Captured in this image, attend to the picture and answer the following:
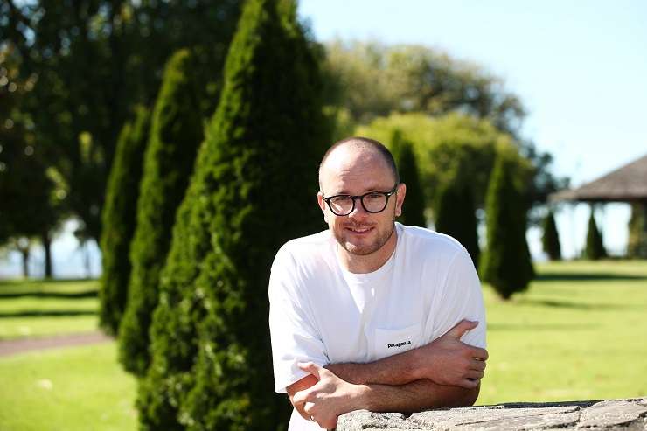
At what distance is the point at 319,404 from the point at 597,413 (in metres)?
1.10

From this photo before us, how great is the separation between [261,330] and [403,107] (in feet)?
180

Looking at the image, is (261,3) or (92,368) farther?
(92,368)

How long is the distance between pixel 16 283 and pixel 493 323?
32503 mm

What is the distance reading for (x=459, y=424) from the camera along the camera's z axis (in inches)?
118

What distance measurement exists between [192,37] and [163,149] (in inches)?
714

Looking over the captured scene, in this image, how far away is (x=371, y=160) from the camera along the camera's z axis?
3412 mm

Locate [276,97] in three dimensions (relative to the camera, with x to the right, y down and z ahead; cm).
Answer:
(-39, -99, 682)

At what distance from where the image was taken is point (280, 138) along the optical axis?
263 inches

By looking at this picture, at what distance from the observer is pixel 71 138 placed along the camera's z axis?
31.6m

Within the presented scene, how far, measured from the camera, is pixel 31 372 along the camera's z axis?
13305 millimetres

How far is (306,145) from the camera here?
6754 millimetres

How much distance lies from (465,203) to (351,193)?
25068 millimetres

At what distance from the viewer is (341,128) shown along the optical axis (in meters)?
38.9

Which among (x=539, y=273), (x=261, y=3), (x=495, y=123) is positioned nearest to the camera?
(x=261, y=3)

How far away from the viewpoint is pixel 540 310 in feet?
67.2

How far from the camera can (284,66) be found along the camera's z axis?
23.0 ft

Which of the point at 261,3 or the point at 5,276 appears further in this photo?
the point at 5,276

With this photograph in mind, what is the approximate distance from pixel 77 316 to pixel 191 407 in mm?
17672

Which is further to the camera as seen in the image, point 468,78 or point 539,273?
point 468,78

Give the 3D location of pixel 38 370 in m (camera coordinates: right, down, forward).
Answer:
(-4.73, 2.56, 13.50)

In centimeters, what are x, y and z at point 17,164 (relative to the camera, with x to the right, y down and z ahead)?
(-908, -151, 2423)

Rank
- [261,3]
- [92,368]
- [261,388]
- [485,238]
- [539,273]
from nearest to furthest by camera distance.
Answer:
1. [261,388]
2. [261,3]
3. [92,368]
4. [485,238]
5. [539,273]
